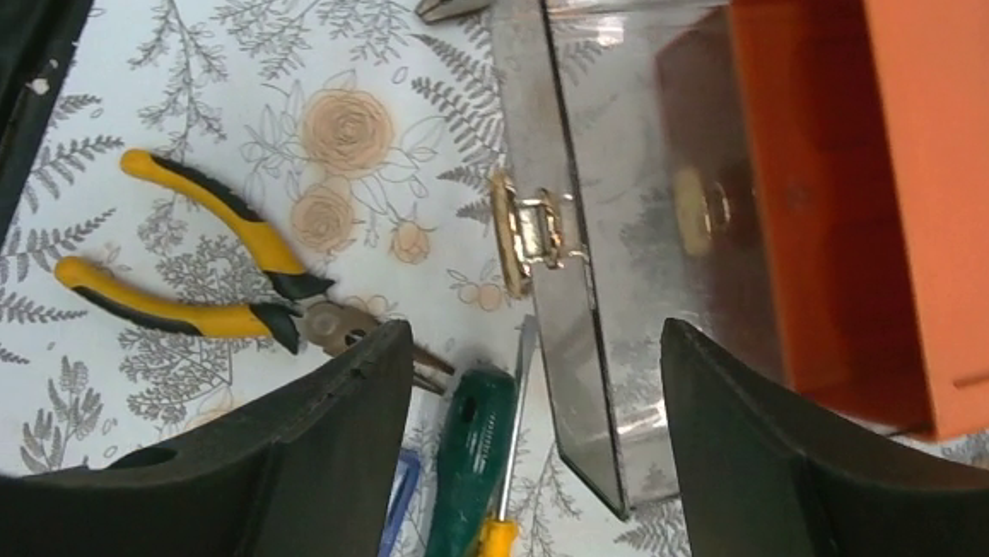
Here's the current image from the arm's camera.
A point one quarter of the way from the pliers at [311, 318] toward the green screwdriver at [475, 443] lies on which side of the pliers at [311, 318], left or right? Right.
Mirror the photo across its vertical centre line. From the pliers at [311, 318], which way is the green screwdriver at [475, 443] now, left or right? Left.
